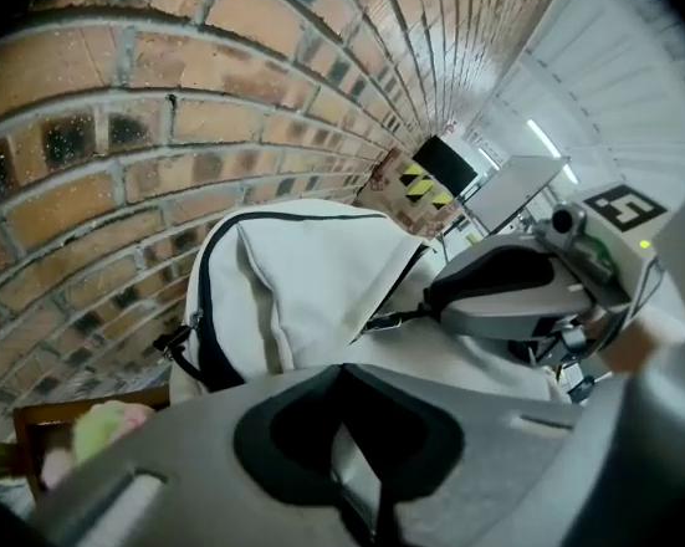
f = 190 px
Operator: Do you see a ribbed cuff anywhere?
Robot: no
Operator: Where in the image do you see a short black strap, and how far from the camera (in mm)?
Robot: (394, 321), 133 millimeters
